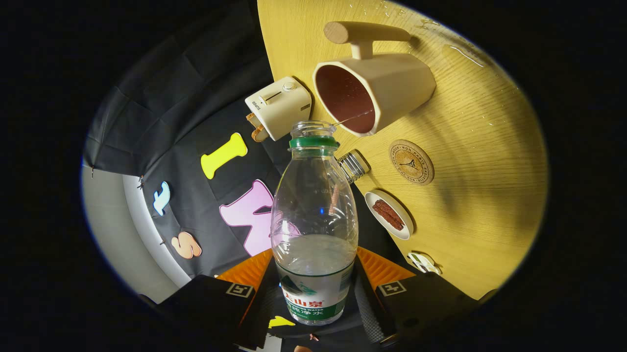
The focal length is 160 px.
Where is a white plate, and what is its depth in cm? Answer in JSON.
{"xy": [375, 194], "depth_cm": 38.6}
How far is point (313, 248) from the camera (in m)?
0.09
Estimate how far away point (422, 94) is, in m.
0.10
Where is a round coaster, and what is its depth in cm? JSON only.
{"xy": [410, 159], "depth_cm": 21.8}
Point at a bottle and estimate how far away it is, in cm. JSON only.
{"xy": [314, 230], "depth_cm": 8.7}
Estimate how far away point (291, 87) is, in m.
0.33
